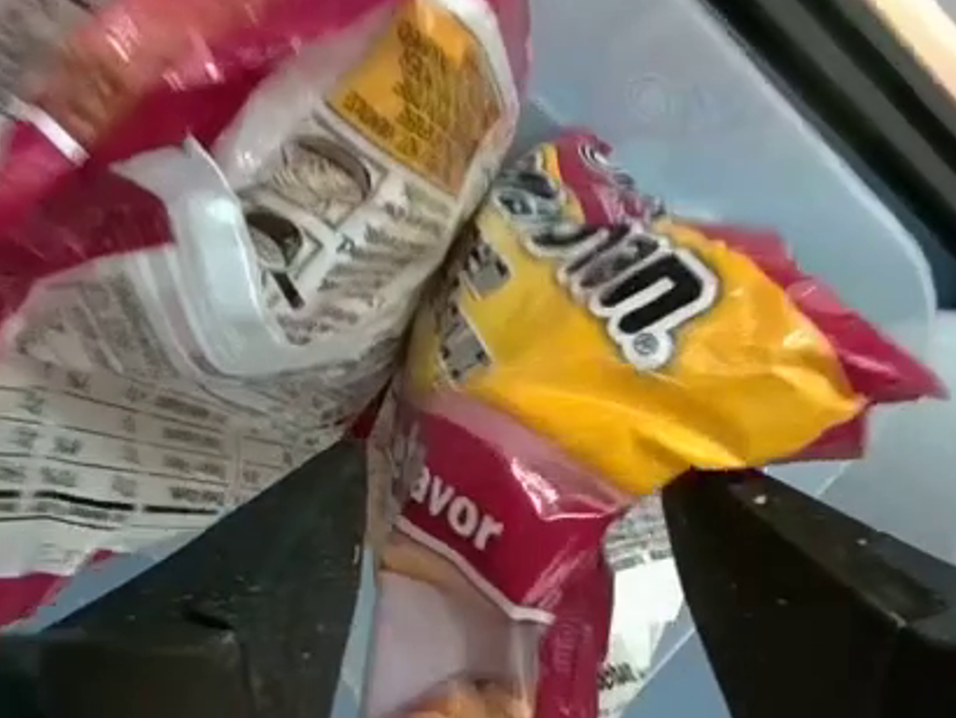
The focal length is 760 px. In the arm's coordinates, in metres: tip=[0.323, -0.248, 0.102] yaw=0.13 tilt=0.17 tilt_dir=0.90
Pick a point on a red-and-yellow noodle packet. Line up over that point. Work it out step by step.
Red-and-yellow noodle packet: pixel (656, 343)
Going straight down, the gripper lands at: (535, 478)
Error right in the image ≈ 0.012 m
Error up in the image ≈ 0.023 m
Image right, in the arm's axes = (cos(yaw), sin(yaw)) = (cos(0.13), sin(0.13)) = (0.992, 0.130)
Image up, in the arm's axes = (-sin(yaw), cos(yaw)) = (-0.130, 0.992)
Move = error right · image right + error up · image up = 0.012 · (0.992, 0.130) + 0.023 · (-0.130, 0.992) = (0.009, 0.024) m
Goal = tip + move = (0.323, -0.248) + (0.009, 0.024) = (0.332, -0.224) m
Distance to move = √(0.009² + 0.024²) = 0.026 m
Lined up already (within 0.02 m)? 0.026 ≥ 0.02, so no
